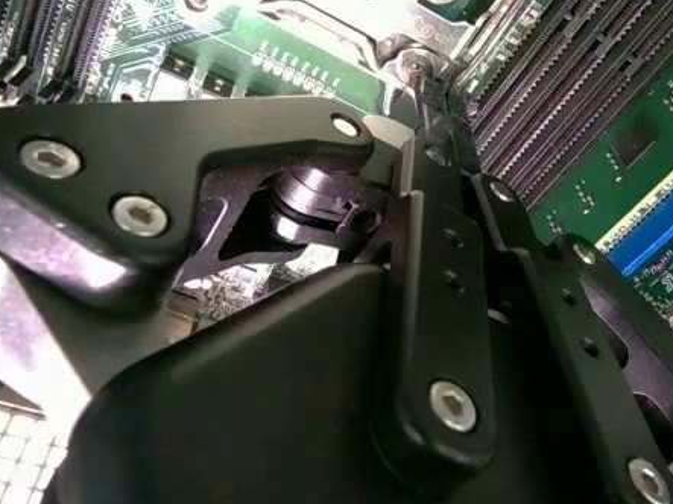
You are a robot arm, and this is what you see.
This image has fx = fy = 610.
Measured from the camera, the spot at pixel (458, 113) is 13.8 cm away.
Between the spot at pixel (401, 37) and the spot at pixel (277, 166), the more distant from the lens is the spot at pixel (401, 37).
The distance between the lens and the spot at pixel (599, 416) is 7.7 cm.
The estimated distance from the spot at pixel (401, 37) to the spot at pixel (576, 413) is 9.1 cm.
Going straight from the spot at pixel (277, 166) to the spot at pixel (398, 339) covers 4.1 cm.
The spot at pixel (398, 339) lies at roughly 7.6 cm from the camera.
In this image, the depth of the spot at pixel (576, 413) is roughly 7.8 cm.
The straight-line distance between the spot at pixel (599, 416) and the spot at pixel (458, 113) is 8.2 cm.
